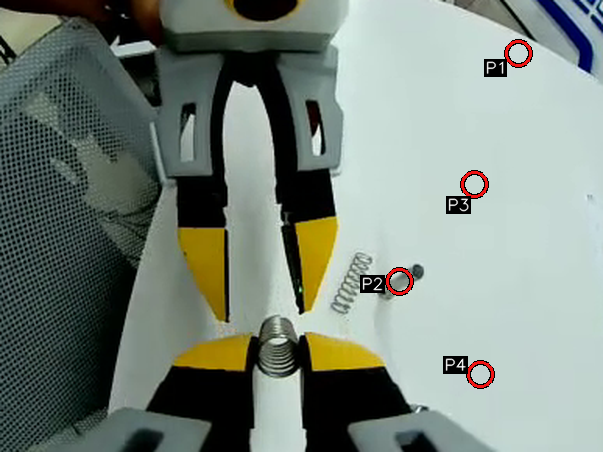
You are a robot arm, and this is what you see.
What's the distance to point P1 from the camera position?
52.0 cm

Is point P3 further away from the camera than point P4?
yes

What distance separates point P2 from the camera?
23.7 cm

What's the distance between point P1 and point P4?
63.7 cm

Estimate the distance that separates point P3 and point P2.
18.2 cm

